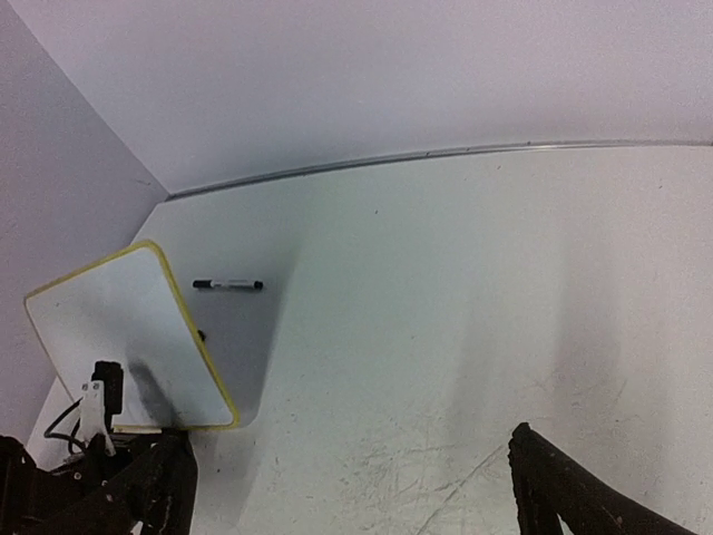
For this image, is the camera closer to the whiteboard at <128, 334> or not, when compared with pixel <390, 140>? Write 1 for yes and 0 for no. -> 1
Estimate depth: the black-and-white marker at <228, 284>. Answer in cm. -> 53.8 cm
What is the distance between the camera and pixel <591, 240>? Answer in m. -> 0.337 m
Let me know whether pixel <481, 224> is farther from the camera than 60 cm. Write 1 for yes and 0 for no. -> 0
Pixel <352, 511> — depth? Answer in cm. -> 28.7 cm
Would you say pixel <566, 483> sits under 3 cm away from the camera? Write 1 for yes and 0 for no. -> 0
